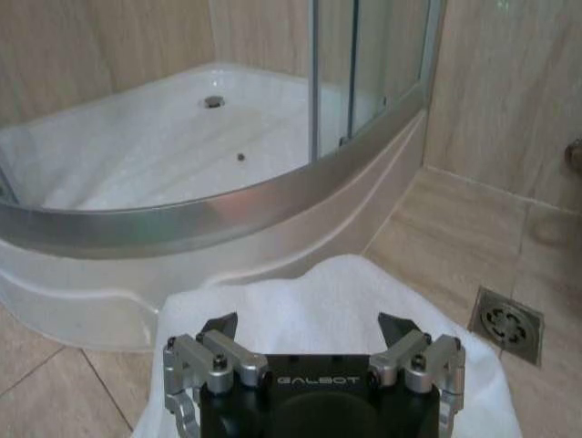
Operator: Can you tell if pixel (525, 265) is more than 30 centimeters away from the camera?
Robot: yes
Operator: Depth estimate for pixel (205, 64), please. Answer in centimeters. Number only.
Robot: 123.8
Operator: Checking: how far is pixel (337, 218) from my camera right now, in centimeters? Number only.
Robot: 58.7
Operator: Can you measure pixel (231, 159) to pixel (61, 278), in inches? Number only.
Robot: 16.6
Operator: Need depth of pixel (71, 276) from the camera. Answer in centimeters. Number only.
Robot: 46.2
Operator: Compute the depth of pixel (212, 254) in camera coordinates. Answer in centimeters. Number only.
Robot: 47.8
